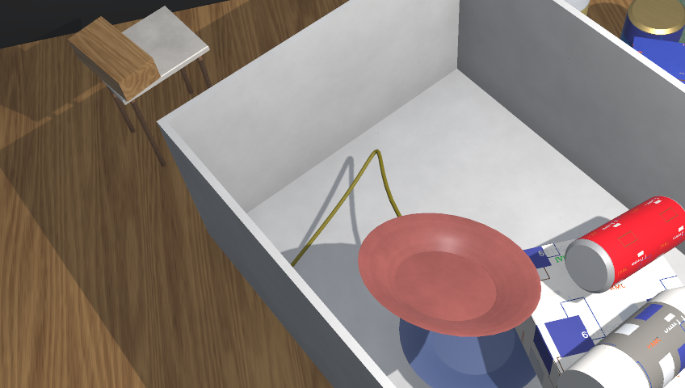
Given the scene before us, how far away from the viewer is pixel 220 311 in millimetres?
912

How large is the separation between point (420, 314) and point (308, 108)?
1.081ft

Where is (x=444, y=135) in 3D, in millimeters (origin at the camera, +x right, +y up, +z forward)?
(128, 74, 1012)

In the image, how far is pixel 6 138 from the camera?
108.1cm

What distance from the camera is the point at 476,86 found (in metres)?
1.05

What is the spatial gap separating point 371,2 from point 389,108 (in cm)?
19.4

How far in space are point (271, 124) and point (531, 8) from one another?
30.8 cm

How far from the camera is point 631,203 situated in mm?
918

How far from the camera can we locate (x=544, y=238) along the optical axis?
919mm

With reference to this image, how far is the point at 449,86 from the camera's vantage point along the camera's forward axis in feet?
3.46

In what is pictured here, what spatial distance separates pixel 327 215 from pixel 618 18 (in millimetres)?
491

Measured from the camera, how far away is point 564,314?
0.76m

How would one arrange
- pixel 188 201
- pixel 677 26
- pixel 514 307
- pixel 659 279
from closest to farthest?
pixel 514 307 < pixel 659 279 < pixel 677 26 < pixel 188 201

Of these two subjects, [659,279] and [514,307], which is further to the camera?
[659,279]

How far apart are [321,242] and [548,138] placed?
30.6 cm

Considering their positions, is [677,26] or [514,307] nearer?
[514,307]

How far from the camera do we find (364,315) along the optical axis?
88.9cm

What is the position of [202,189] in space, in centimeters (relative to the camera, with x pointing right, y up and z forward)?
(-13.9, 0.4, 79.8)

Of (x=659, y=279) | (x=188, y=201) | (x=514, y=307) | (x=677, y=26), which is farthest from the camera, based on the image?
(x=188, y=201)

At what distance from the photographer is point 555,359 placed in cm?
73.0

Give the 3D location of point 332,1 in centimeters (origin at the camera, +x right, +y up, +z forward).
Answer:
(-1.5, 27.8, 116.4)

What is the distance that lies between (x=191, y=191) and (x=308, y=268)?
0.16 metres
